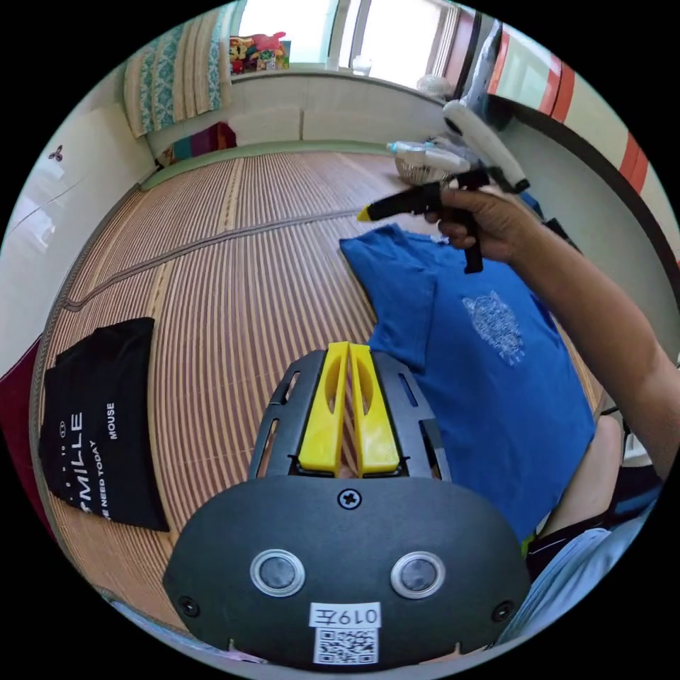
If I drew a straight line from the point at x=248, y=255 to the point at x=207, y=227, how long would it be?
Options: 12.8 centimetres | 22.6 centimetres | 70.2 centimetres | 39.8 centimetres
22.6 centimetres
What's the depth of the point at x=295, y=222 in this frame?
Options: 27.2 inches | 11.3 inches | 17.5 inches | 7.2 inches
17.5 inches
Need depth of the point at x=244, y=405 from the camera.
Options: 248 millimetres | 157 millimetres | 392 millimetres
248 millimetres
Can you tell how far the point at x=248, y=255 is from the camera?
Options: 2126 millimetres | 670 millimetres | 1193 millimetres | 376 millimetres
376 millimetres
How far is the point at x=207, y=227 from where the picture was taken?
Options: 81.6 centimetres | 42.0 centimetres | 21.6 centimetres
42.0 centimetres
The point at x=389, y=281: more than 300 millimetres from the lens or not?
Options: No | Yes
Yes
